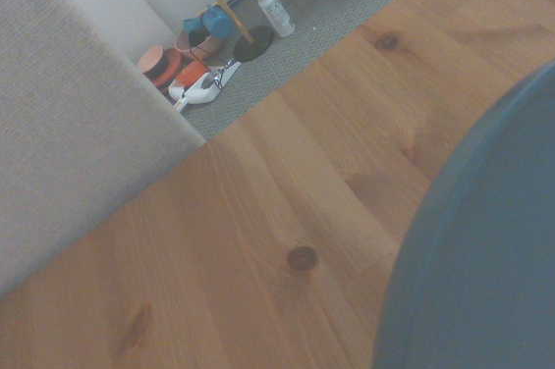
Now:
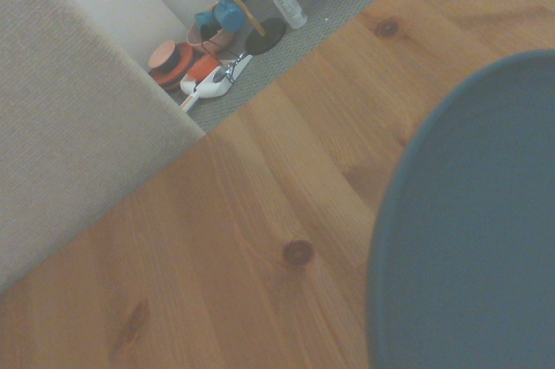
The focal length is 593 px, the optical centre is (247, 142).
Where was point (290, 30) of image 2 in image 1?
[278, 38]
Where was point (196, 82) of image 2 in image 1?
[185, 88]
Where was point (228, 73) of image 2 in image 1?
[216, 79]
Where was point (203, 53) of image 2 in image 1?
[192, 59]
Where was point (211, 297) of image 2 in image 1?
[216, 303]
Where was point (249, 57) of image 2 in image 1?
[238, 64]
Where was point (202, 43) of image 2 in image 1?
[191, 49]
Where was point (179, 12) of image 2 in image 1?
[167, 18]
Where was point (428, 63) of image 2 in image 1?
[428, 76]
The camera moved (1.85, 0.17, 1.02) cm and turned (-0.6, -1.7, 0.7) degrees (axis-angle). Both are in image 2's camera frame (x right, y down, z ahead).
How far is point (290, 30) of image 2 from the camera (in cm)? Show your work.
Same point in image 1: (278, 38)
Lens distortion: small
Corrected for the turn = (278, 38) rotated by (0.6, 1.7, -0.7) degrees = (294, 31)
Parallax in x = 294 - 290 = 4 px, too small to triangulate
Estimated depth ≈ 227.3 cm
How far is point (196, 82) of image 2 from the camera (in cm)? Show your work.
Same point in image 1: (185, 88)
Lens distortion: small
Corrected for the turn = (185, 88) rotated by (0.6, 1.7, -0.7) degrees = (202, 83)
Parallax in x = 202 - 196 = 6 px, too small to triangulate
Estimated depth ≈ 235.8 cm
